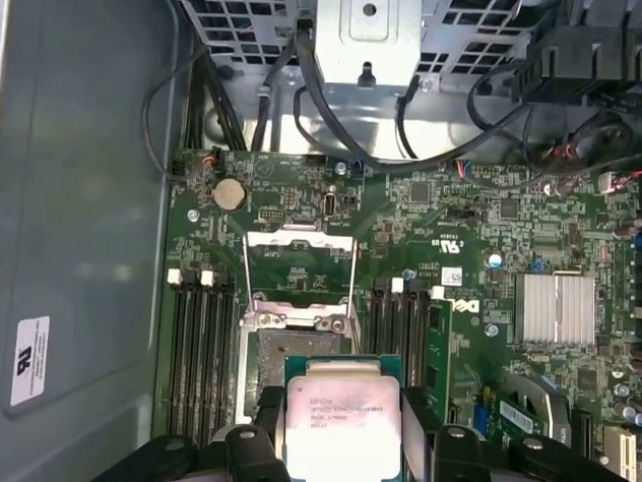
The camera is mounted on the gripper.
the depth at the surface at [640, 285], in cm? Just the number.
25.3
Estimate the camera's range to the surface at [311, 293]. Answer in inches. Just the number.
10.1
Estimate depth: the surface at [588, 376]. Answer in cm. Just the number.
24.9
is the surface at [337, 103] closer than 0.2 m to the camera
No
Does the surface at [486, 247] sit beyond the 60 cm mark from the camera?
No
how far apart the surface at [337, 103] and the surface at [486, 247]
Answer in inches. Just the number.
5.5
